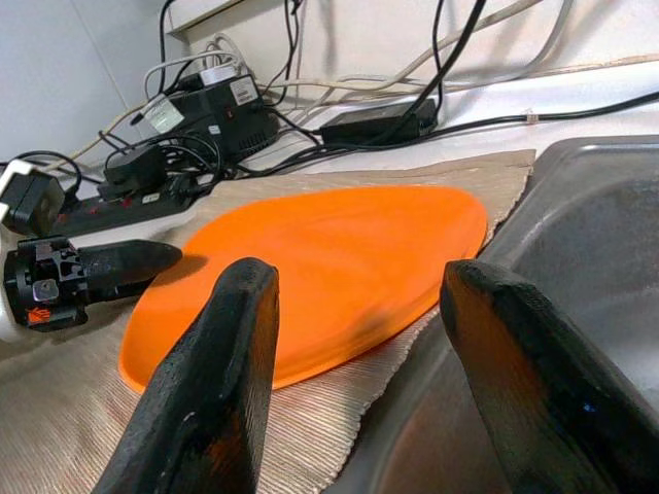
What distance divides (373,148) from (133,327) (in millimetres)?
310

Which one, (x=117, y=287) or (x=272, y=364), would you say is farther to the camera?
(x=117, y=287)

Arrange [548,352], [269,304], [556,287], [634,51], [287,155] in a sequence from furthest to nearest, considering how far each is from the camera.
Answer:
[287,155] → [634,51] → [556,287] → [269,304] → [548,352]

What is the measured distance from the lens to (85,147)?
70.3 cm

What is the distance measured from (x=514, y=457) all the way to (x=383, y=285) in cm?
14.8

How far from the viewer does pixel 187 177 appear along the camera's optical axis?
532mm

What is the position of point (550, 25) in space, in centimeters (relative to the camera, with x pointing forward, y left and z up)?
(36.1, -19.7, 18.7)

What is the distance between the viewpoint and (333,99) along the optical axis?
0.569 meters

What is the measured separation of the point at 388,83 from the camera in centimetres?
48.2

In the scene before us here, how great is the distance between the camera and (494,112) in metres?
0.415

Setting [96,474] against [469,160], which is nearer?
[96,474]

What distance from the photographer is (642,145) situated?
0.285 m

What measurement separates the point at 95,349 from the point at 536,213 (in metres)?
0.289

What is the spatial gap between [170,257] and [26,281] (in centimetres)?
8.8

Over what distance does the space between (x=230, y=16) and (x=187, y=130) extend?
19.3 centimetres

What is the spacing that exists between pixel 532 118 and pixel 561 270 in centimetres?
18.7

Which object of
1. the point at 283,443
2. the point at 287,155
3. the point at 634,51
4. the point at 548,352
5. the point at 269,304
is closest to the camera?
the point at 548,352

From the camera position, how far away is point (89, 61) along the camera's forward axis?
2.277 ft

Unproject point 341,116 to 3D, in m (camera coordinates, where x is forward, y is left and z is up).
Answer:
(0.534, -0.020, 0.157)

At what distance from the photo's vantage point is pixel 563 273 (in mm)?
259

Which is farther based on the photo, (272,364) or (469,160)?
(469,160)

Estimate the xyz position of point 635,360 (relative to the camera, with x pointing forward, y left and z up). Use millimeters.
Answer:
(292, -221, -87)

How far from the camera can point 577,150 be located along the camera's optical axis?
1.002ft
